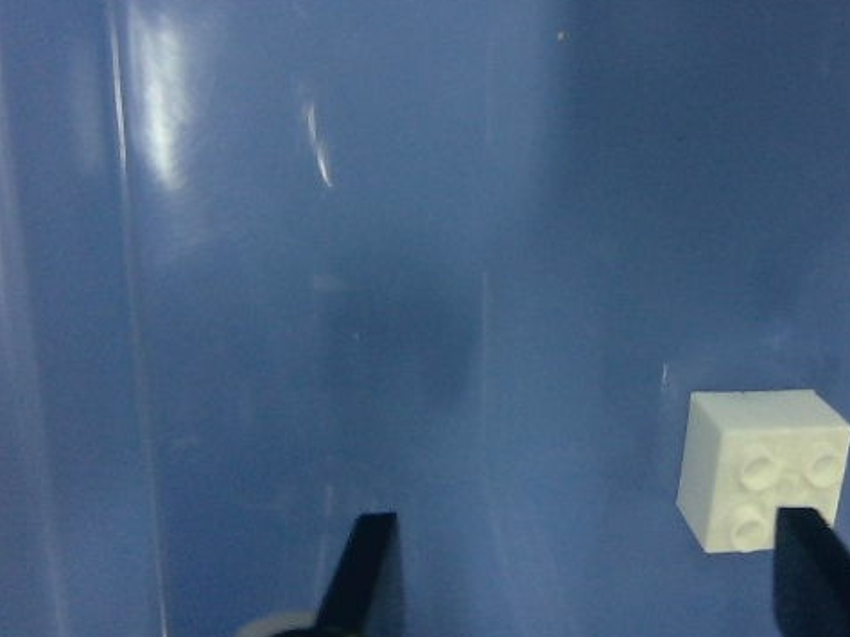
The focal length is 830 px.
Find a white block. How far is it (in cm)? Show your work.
Pixel: (763, 451)
Opposite edges: (682, 471), (843, 471)
Size in pixels = 843 − 682 = 161 px
Actual size ≈ 3.7 cm
Distance from the camera = focal length × actual size ÷ size in pixels = 830 × 3.7 ÷ 161 = 19.1 cm
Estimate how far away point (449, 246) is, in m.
0.182
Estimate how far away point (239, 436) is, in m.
0.186
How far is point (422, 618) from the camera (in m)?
0.209
